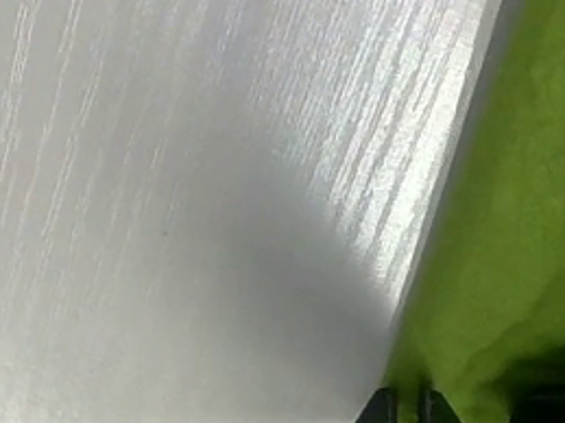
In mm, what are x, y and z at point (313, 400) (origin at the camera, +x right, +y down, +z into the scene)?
(5, 32, 143)

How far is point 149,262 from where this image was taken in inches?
5.01

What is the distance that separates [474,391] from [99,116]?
0.250ft

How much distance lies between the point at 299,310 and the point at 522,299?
37 millimetres

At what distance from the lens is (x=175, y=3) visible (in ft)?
0.371

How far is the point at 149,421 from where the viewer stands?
0.455 feet

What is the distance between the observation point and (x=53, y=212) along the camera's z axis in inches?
4.78

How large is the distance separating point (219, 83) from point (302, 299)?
0.036m

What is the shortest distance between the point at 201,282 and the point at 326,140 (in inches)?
1.10

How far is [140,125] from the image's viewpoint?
0.119 metres

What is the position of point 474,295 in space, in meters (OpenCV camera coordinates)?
(0.031, 0.014, 0.137)

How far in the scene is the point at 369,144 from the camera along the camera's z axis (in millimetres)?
126

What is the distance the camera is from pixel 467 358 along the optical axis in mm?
142

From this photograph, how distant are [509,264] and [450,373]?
22mm

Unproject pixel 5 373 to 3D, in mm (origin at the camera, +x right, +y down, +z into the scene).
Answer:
(-40, 24, 130)

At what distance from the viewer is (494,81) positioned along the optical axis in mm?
126

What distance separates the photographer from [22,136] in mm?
116
